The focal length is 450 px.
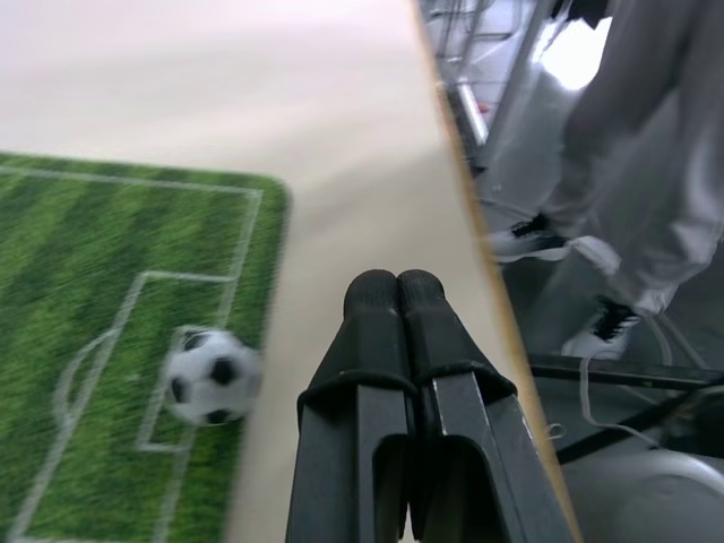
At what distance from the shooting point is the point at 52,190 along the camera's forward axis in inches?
7.88

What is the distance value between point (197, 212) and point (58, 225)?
0.057 m

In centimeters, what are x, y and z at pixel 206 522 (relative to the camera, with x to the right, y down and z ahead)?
(-3.9, 6.2, 11.0)

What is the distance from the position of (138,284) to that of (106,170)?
82mm

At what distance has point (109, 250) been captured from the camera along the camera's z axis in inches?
6.87

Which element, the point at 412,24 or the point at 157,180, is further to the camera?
the point at 412,24

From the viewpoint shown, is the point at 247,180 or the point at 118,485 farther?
the point at 247,180

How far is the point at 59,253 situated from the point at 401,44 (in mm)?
283

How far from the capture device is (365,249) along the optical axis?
18.0 centimetres

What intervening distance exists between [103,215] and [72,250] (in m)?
0.022

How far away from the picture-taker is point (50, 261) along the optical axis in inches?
6.66

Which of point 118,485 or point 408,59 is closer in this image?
point 118,485

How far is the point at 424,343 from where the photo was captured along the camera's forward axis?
0.072 meters

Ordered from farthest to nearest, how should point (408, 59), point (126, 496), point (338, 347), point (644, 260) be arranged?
point (644, 260)
point (408, 59)
point (126, 496)
point (338, 347)

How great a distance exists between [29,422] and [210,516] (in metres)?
0.062

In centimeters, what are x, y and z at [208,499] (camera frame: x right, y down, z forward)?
(-3.9, 5.8, 11.4)

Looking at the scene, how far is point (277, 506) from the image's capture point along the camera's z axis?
0.371 ft

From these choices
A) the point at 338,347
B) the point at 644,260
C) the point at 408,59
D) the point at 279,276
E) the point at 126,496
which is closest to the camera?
the point at 338,347

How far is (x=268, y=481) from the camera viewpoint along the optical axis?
0.383 feet

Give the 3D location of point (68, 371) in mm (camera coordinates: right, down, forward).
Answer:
(-91, 31, 137)

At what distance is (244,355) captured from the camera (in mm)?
126

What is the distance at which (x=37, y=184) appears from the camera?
0.666 feet

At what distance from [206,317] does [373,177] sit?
0.107 meters
